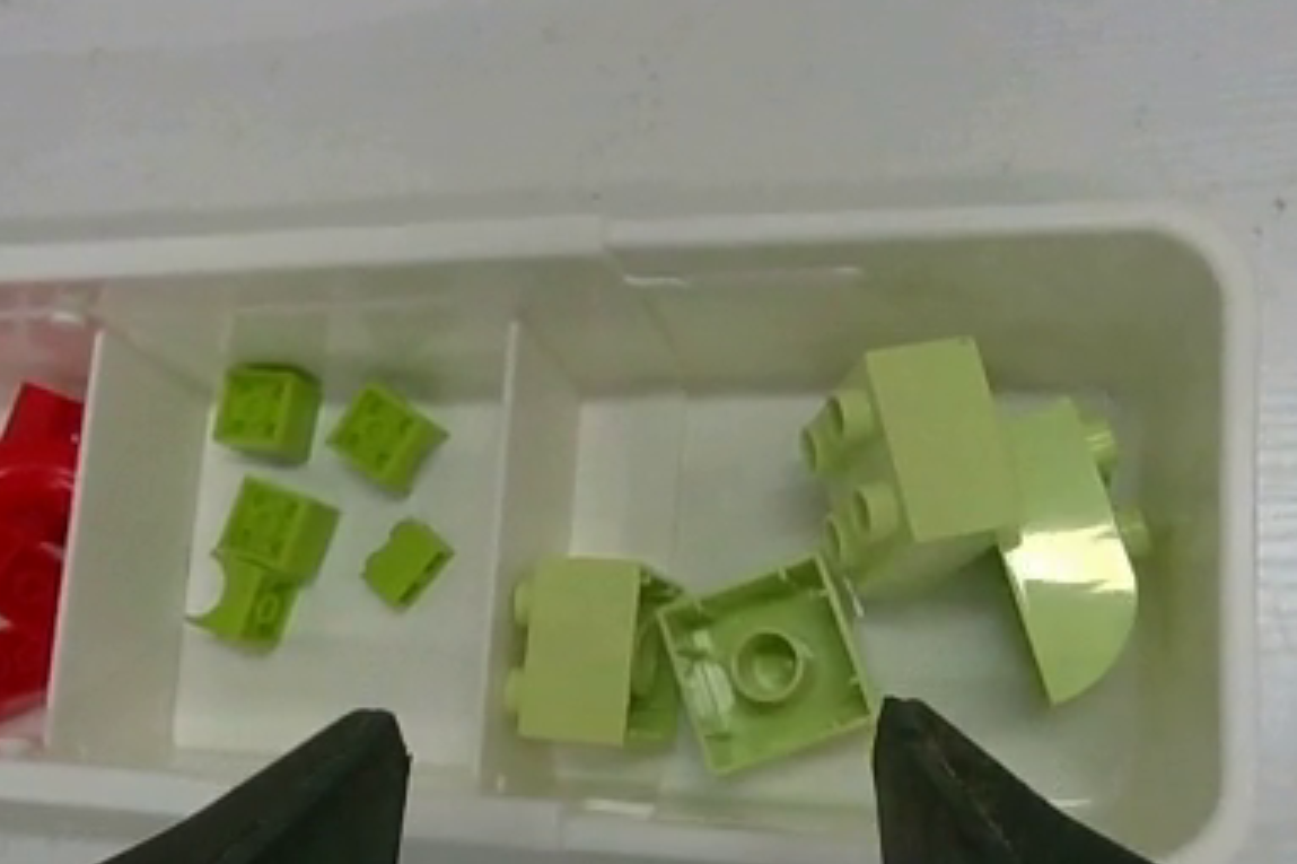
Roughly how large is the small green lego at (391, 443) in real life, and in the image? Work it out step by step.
True size: about 1.9 cm
Edge pixels: (345, 410), (420, 463)
Apparent size = sqrt((420 - 345)^2 + (463 - 410)^2) = 92 px
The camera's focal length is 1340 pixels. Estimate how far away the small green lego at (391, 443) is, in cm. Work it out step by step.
Depth = focal length * true size / apparent size = 1340 * 1.9 / 92 = 27.7 cm
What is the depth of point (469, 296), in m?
0.232
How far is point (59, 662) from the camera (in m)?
0.248
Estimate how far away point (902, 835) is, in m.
0.131
